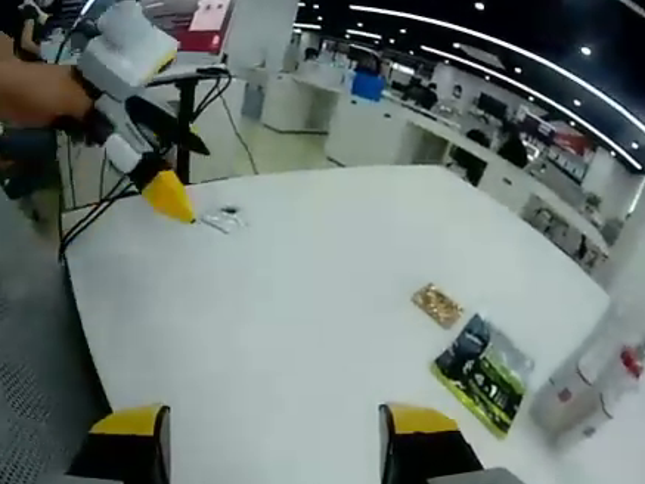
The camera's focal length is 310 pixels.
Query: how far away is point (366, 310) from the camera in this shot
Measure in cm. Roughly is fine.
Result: 33 centimeters
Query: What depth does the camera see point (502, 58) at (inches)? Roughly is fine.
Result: 164 inches
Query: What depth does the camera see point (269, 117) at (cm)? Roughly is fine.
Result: 363 centimeters
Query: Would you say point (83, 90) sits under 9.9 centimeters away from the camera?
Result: no
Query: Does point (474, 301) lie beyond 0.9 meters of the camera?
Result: no
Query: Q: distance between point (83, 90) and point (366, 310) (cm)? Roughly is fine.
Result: 36 centimeters
